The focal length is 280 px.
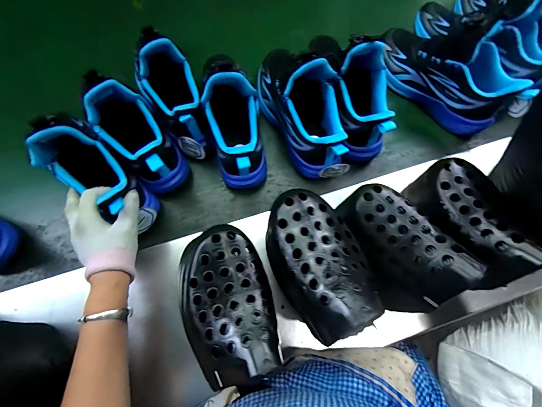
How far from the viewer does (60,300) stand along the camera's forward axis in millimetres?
422

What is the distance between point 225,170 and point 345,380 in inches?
12.76

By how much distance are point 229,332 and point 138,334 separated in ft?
0.722

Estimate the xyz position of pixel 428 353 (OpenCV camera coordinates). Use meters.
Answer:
(0.268, 0.256, 0.471)

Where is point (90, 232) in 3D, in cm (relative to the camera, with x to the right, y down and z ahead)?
(-21.9, 3.5, 33.6)

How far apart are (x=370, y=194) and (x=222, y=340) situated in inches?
8.85

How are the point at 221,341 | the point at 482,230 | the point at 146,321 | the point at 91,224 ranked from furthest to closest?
the point at 146,321 > the point at 91,224 > the point at 482,230 > the point at 221,341

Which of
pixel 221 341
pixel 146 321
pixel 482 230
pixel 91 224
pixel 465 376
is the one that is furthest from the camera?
pixel 465 376

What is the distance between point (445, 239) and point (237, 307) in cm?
23.2

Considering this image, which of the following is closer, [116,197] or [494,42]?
[116,197]

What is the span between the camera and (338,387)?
0.323 metres

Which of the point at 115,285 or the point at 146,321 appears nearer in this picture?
the point at 115,285

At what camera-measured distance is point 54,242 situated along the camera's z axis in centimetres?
44.8

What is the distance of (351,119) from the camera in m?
0.415

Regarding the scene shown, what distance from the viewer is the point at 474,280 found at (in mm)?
272

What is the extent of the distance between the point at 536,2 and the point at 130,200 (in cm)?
64.9

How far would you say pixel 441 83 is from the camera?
469 mm

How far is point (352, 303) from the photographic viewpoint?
218 millimetres

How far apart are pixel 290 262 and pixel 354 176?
0.289 m

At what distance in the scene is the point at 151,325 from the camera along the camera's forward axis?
407 millimetres

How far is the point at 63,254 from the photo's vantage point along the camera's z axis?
444 mm

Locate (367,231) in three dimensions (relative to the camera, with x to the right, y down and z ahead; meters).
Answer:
(0.114, 0.033, 0.325)
